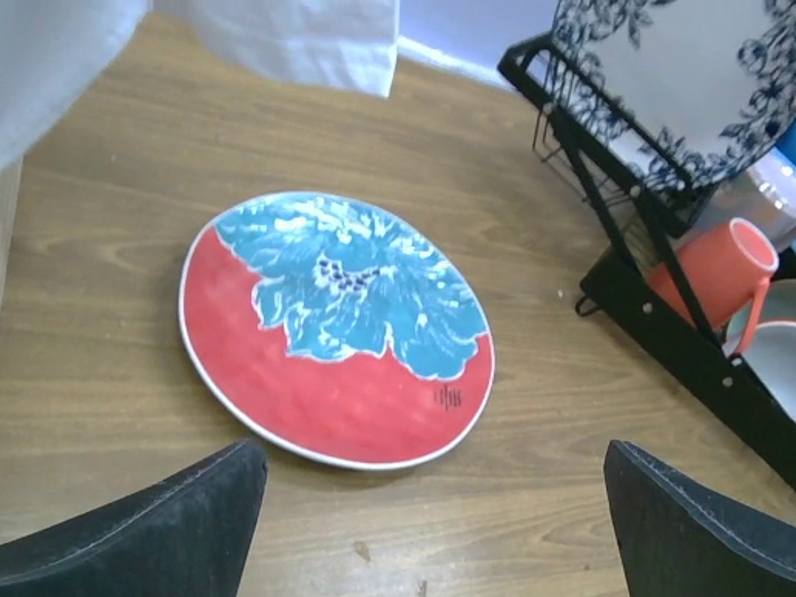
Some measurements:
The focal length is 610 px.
> Are both of these false from the camera's view: 'the orange mug is right of the gripper' and 'the gripper is left of the orange mug'?
no
> From the camera's perspective, should a hand pushing the orange mug sideways toward the gripper start on its left or right side?
right
